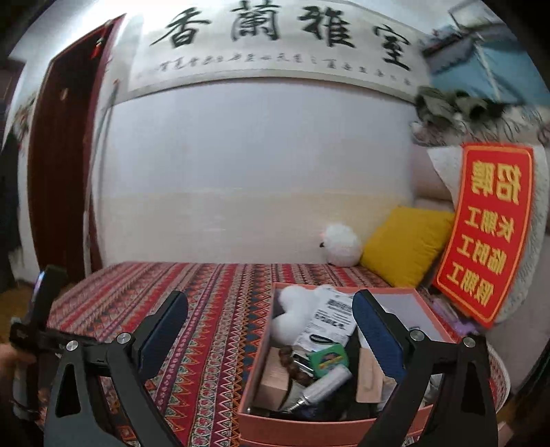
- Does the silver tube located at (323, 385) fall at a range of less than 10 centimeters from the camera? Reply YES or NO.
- NO
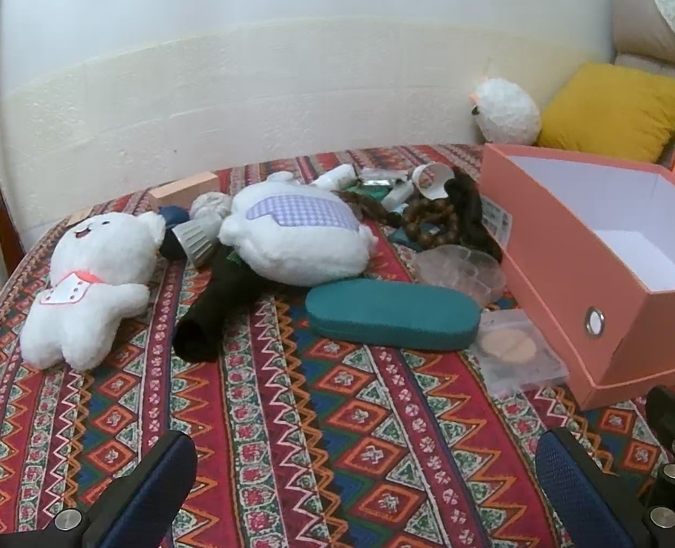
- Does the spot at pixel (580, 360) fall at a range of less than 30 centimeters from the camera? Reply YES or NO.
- YES
